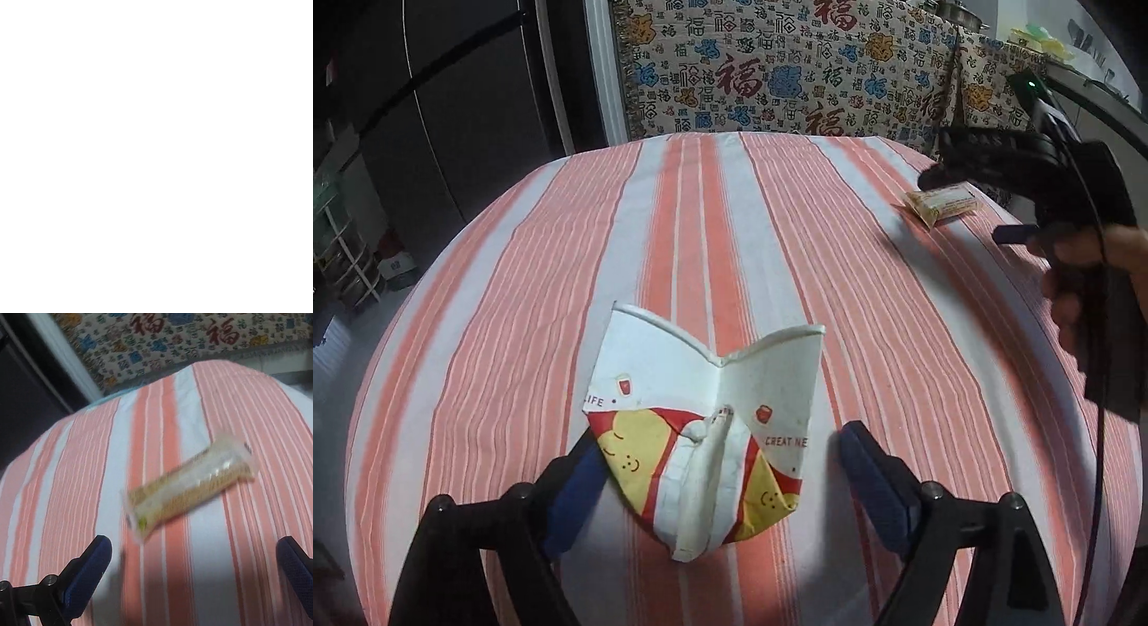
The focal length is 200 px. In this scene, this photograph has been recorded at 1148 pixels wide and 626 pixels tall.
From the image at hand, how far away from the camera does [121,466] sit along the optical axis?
7.17 inches

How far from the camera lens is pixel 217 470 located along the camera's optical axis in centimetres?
11.4

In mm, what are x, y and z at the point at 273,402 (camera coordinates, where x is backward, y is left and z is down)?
(-144, -98, -60)

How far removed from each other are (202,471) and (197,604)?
81 millimetres

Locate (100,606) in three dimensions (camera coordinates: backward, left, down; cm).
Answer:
(-11.6, 4.7, 9.8)

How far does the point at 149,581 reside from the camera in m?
0.11

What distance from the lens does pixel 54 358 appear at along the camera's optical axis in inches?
23.40

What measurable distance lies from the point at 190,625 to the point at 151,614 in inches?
1.02

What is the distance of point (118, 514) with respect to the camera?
0.15 m

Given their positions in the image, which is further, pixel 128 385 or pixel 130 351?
pixel 128 385

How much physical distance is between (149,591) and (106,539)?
1.75 inches

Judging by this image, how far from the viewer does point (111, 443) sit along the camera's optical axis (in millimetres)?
209

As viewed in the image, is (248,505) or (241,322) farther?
(241,322)

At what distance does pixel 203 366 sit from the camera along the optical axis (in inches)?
8.49

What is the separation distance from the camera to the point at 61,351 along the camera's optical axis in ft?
1.94

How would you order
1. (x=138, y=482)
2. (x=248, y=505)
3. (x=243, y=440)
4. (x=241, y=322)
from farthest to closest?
(x=241, y=322), (x=138, y=482), (x=243, y=440), (x=248, y=505)

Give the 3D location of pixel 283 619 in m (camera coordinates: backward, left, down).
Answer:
(-0.066, -0.063, 0.081)

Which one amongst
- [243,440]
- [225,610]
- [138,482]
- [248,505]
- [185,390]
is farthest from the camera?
[185,390]

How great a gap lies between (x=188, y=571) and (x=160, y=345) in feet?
2.40

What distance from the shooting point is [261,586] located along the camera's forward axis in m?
0.08

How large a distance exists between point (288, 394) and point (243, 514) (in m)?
0.12

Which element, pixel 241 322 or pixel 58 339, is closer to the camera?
pixel 241 322

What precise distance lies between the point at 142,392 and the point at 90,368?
61.7 cm
